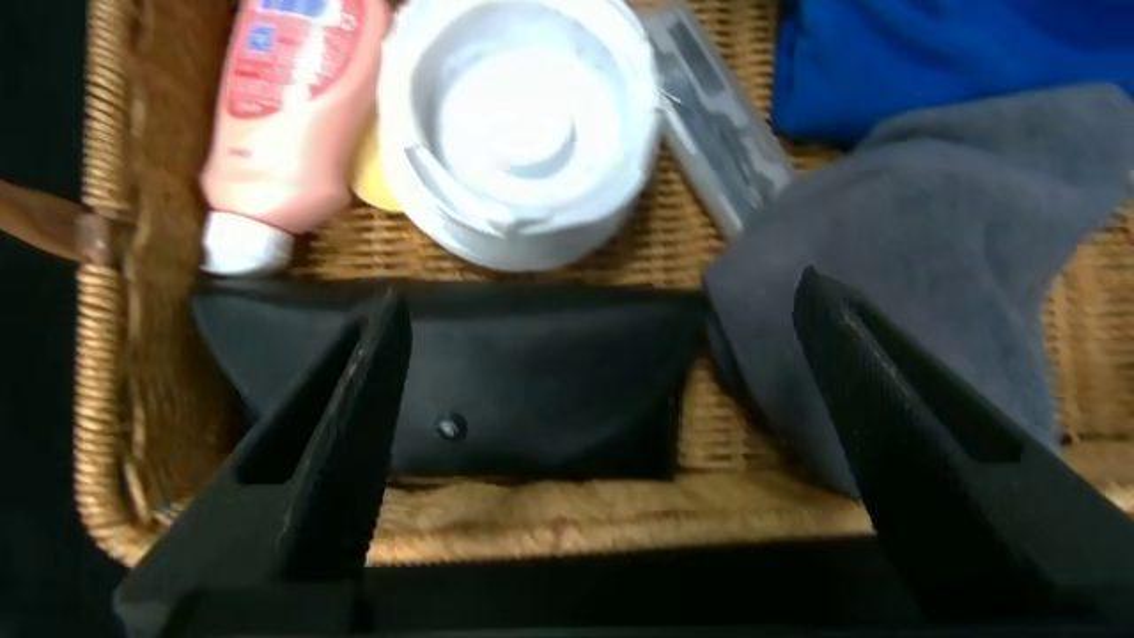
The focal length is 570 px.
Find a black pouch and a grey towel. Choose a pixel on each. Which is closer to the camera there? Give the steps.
Black pouch: pixel (550, 364), depth ≈ 19.2 cm
Grey towel: pixel (943, 220), depth ≈ 16.9 cm
Compare the depths: 16.9 < 19.2
Closer: grey towel
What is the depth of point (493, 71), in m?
0.177
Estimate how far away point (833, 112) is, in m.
0.224
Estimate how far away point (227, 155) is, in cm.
19.9
